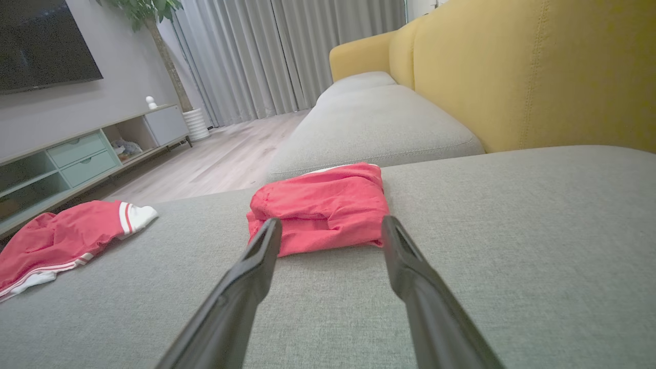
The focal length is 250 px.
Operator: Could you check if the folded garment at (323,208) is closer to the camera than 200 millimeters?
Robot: No.
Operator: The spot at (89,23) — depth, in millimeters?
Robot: 2207 millimeters.
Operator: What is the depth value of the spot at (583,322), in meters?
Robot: 0.154 meters.
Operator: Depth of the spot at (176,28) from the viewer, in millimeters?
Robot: 3269 millimeters.
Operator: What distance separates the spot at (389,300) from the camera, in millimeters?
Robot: 195 millimeters.
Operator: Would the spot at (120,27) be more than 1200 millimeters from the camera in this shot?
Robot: Yes.
